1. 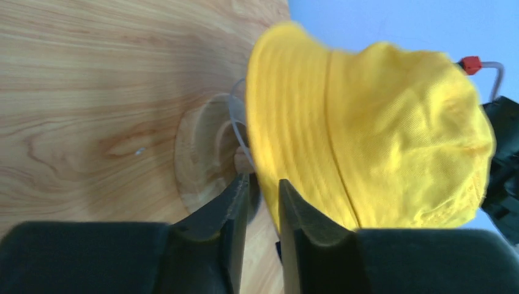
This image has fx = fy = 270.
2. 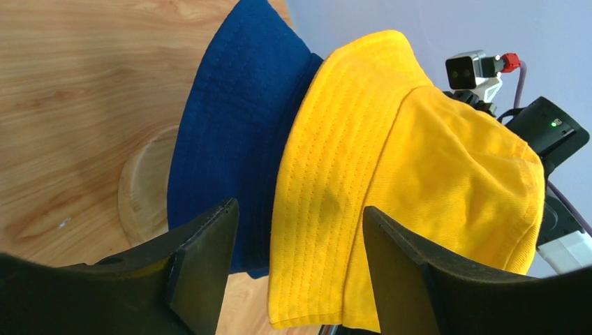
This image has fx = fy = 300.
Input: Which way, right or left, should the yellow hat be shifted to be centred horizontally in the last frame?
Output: Left.
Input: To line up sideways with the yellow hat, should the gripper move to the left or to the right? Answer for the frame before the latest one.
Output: Right.
